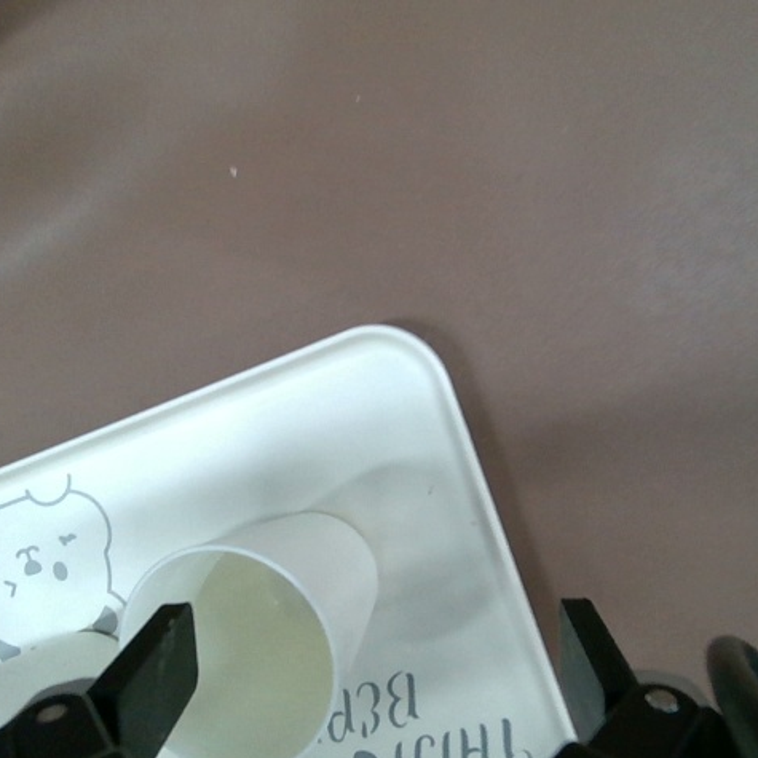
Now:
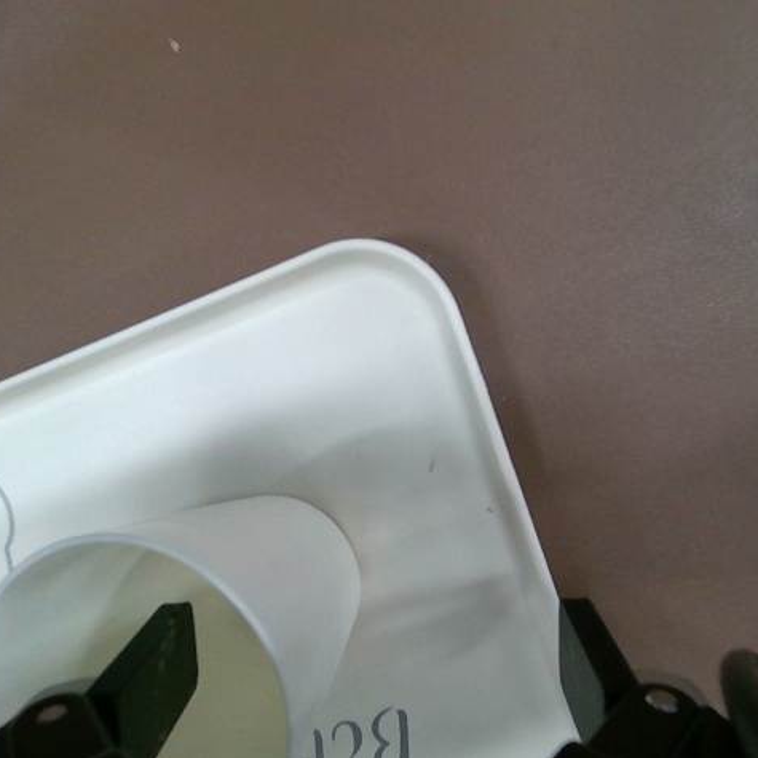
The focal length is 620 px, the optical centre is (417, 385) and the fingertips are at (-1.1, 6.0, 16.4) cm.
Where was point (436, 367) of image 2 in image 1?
[432, 418]
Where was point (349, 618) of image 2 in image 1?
[370, 603]
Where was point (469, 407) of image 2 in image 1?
[457, 448]
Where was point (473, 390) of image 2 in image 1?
[459, 436]
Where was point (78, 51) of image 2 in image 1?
[161, 175]
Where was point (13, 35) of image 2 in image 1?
[113, 164]
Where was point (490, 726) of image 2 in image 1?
[475, 684]
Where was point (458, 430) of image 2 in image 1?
[449, 464]
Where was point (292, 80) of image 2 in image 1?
[323, 199]
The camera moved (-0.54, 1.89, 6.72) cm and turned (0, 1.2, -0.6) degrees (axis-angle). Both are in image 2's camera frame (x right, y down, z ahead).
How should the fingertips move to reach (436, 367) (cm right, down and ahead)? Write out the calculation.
In image 1: (432, 418)
Lens distortion: small
With the camera's turn undone = (432, 418) rotated by (0, -1.2, 0.6) degrees = (419, 418)
Parallax in y = 418 - 367 = 51 px
Pixels from centre = 418 - 385 = 33 px
Depth = (focal length × move down - pixels from centre × move ahead) / parallax = (620 × 1.89 - 33 × 6.72) / 51 = (1171.8 - 221.76) / 51 = 950.04 / 51 = 18.6 cm
Right of the camera = (x - centre x) × depth / focal length = (436 - 417) × 18.6 / 620 = 0.6 cm
Down from the camera = (y - centre y) × depth / focal length = (367 - 385) × 18.6 / 620 = -0.5 cm
Offset = (right, down, depth) - fingertips = (0.6, -0.5, 18.6) - (-1.1, 6.0, 16.4) = (1.7, -6.5, 2.2) cm
Between the fingers? no
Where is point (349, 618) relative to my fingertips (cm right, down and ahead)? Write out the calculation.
In image 1: (370, 603)
Lens distortion: small
With the camera's turn undone = (370, 603) rotated by (0, -1.2, 0.6) degrees = (355, 603)
Parallax in y = 603 - 618 = -15 px
Pixels from centre = 603 - 385 = 218 px
Depth = (focal length × move down - pixels from centre × move ahead) / parallax = (620 × 1.89 - 218 × 6.72) / (-15) = (1171.8 - 1464.96) / (-15) = -293.16 / (-15) = 19.5 cm
Right of the camera = (x - centre x) × depth / focal length = (349 - 417) × 19.5 / 620 = -2.1 cm
Down from the camera = (y - centre y) × depth / focal length = (618 - 385) × 19.5 / 620 = 7.3 cm
Offset = (right, down, depth) - fingertips = (-2.1, 7.3, 19.5) - (-1.1, 6.0, 16.4) = (-1.0, 1.3, 3.1) cm
Between the fingers? no
